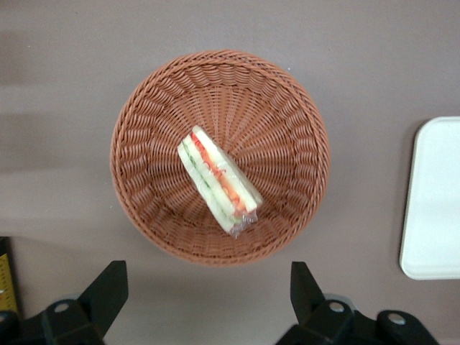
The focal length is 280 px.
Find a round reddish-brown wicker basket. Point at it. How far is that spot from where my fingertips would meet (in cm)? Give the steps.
Where the fingertips would meet: at (211, 265), depth ≈ 16.3 cm
Round reddish-brown wicker basket: at (144, 108), depth ≈ 36.8 cm
Ahead = object depth - fingertip depth = 36.8 - 16.3 = 20.5 cm
Right of the fingertips ≈ -10.4 cm
Down from the fingertips ≈ -14.2 cm
Straight-line distance = √(ahead² + right² + down²) = √(20.5² + (-10.4)² + (-14.2)²) = 27.0 cm
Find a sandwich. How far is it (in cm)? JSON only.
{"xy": [218, 180], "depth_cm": 33.6}
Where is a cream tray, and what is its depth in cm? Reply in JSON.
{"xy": [434, 201], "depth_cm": 44.2}
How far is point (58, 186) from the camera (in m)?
0.433
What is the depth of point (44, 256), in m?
0.461
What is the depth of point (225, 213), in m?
0.316
